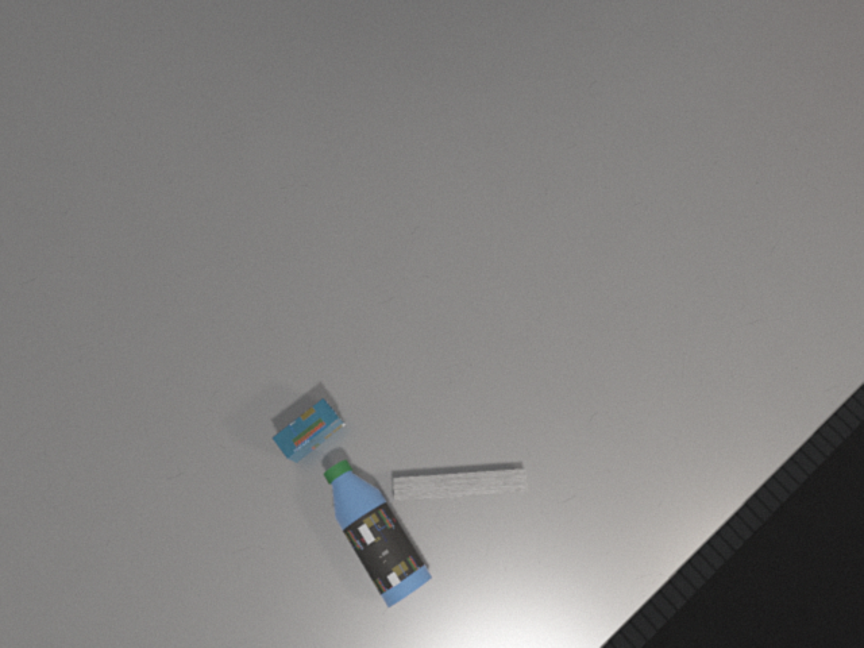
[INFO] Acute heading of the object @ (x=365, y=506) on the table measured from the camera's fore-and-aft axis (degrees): 30
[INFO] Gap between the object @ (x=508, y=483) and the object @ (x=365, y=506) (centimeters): 0.8
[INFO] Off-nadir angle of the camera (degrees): 16
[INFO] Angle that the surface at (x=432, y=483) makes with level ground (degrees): 0
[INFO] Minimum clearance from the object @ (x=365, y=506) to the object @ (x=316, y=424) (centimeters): 3.3
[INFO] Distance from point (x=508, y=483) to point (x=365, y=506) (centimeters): 15.8
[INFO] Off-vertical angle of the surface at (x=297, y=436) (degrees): 90
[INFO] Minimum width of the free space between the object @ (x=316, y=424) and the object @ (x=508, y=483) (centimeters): 8.4
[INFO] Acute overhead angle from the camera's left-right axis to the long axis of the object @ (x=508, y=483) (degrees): 4
